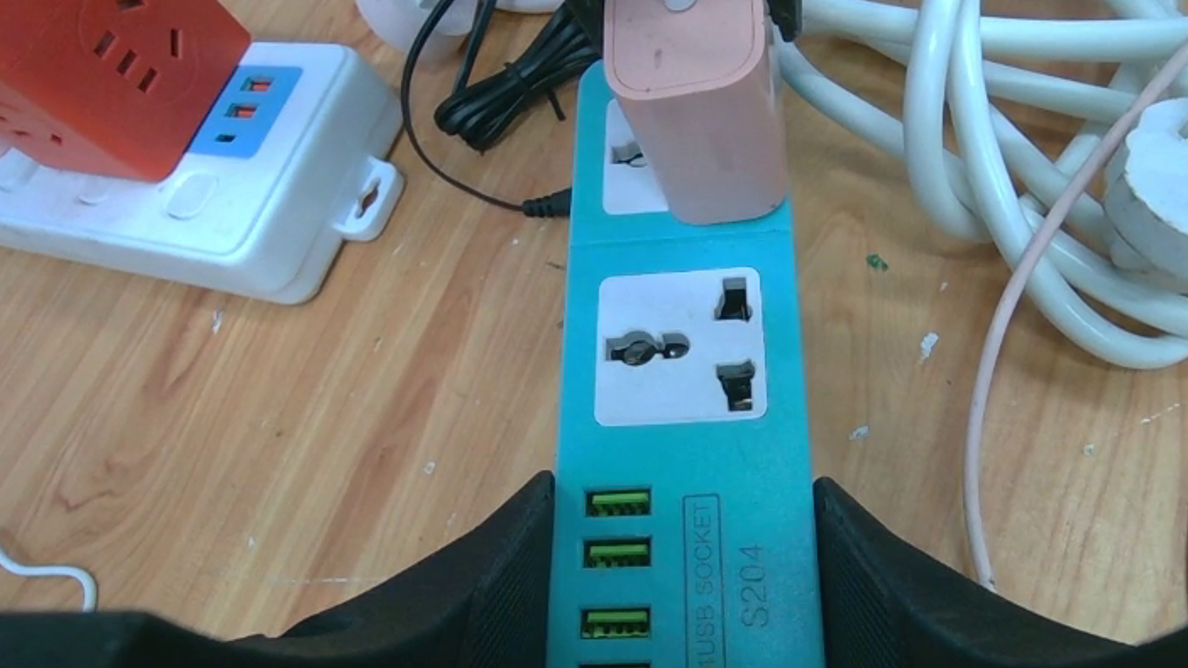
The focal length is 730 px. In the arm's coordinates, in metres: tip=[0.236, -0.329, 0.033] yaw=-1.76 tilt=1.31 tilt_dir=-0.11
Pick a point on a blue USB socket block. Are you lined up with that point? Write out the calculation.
Blue USB socket block: at (682, 641)
Going straight down, the gripper lands at: (694, 487)
Offset right in the image ≈ 0.003 m
Offset up in the image ≈ -0.032 m
Image right, in the arm's axes = (cos(yaw), sin(yaw)) = (cos(-1.76), sin(-1.76)) = (-0.188, -0.982)
Image up, in the arm's axes = (-sin(yaw), cos(yaw)) = (0.982, -0.188)
Move = offset right · image right + offset up · image up = 0.003 · (-0.188, -0.982) + (-0.032) · (0.982, -0.188) = (-0.032, 0.003) m
Target = tip + move = (0.236, -0.329) + (-0.032, 0.003) = (0.204, -0.326) m
Length of the move = √((-0.032)² + 0.003²) = 0.032 m
Lined up (within 0.02 m)? 0.032 ≥ 0.02, so no
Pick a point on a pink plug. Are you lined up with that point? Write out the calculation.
Pink plug: at (687, 58)
Going straight down, the gripper lands at: (694, 487)
Offset right in the image ≈ 0.015 m
Offset up in the image ≈ 0.054 m
Image right, in the arm's axes = (cos(yaw), sin(yaw)) = (cos(-1.76), sin(-1.76)) = (-0.188, -0.982)
Image up, in the arm's axes = (-sin(yaw), cos(yaw)) = (0.982, -0.188)
Move = offset right · image right + offset up · image up = 0.015 · (-0.188, -0.982) + 0.054 · (0.982, -0.188) = (0.050, -0.025) m
Target = tip + move = (0.236, -0.329) + (0.050, -0.025) = (0.286, -0.354) m
Length of the move = √(0.050² + (-0.025)²) = 0.056 m
Lined up (within 0.02 m)? 0.056 ≥ 0.02, so no
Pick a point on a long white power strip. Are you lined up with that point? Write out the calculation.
Long white power strip: at (280, 190)
Going straight down, the gripper lands at: (694, 487)
Offset right in the image ≈ -0.119 m
Offset up in the image ≈ 0.091 m
Image right, in the arm's axes = (cos(yaw), sin(yaw)) = (cos(-1.76), sin(-1.76)) = (-0.188, -0.982)
Image up, in the arm's axes = (-sin(yaw), cos(yaw)) = (0.982, -0.188)
Move = offset right · image right + offset up · image up = -0.119 · (-0.188, -0.982) + 0.091 · (0.982, -0.188) = (0.112, 0.100) m
Target = tip + move = (0.236, -0.329) + (0.112, 0.100) = (0.348, -0.229) m
Length of the move = √(0.112² + 0.100²) = 0.150 m
Lined up (within 0.02 m)? 0.150 ≥ 0.02, so no
